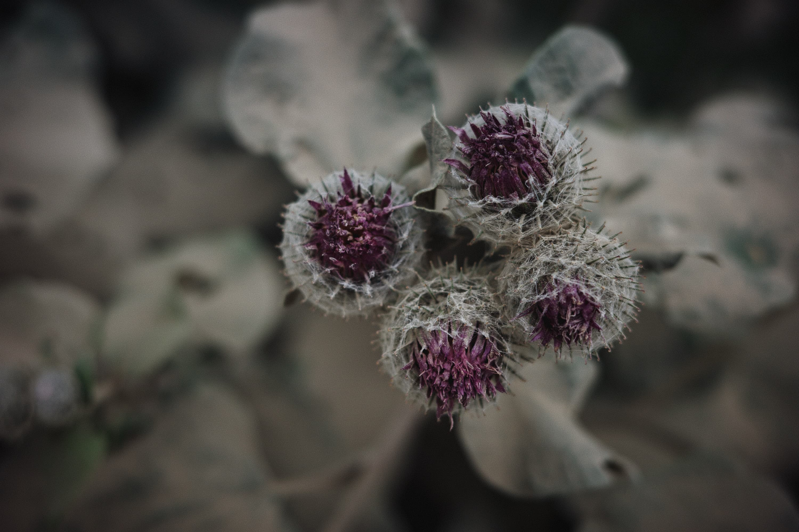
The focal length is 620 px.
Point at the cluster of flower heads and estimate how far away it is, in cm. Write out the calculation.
Position in the image: (479, 299)
Edges: (288, 273), (626, 251)
Size in pixels = √((626 - 288)² + (273 - 251)²) = 339 px
Actual size ≈ 5.0 cm
Distance = focal length × actual size / size in pixels = 620 × 5.0 / 339 = 9.1 cm
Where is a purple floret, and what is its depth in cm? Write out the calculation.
Position in the image: (354, 232)
Edges: (345, 278), (359, 185)
Size in pixels = √((359 - 345)² + (278 - 185)²) = 94 px
Actual size ≈ 1.4 cm
Distance = focal length × actual size / size in pixels = 620 × 1.4 / 94 = 9.2 cm
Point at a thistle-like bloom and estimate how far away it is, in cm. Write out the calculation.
Position in the image: (447, 340)
Edges: (442, 267), (451, 422)
Size in pixels = √((451 - 442)² + (422 - 267)²) = 155 px
Actual size ≈ 2.3 cm
Distance = focal length × actual size / size in pixels = 620 × 2.3 / 155 = 9.2 cm
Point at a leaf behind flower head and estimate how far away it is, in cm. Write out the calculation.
Position in the image: (542, 435)
Edges: (460, 423), (634, 468)
Size in pixels = √((634 - 460)² + (468 - 423)²) = 180 px
Actual size ≈ 3.6 cm
Distance = focal length × actual size / size in pixels = 620 × 3.6 / 180 = 12.4 cm
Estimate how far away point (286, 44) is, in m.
0.135
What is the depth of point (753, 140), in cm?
16.4
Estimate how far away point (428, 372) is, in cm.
8.9
